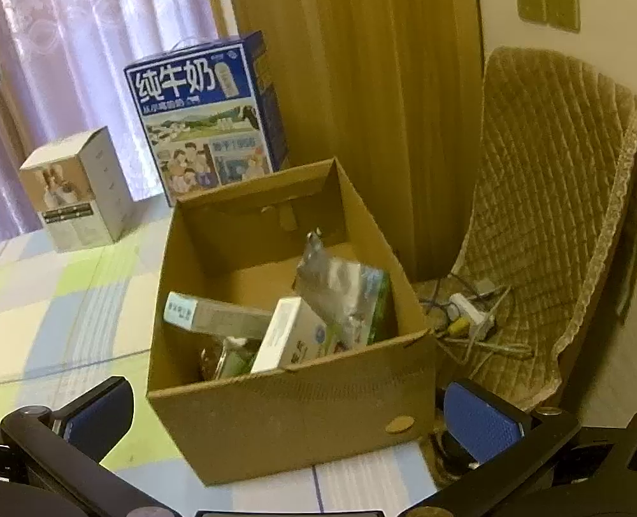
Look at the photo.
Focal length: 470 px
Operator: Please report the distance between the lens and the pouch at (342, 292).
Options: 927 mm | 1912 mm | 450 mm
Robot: 450 mm
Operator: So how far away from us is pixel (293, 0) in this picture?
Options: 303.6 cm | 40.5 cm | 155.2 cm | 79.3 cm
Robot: 79.3 cm
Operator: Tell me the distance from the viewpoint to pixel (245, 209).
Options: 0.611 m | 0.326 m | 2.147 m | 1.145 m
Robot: 0.611 m
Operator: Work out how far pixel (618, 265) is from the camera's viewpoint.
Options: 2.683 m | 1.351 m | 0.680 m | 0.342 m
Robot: 0.680 m
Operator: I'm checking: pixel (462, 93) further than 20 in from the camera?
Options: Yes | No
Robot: Yes
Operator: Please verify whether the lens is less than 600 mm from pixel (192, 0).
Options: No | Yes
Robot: No
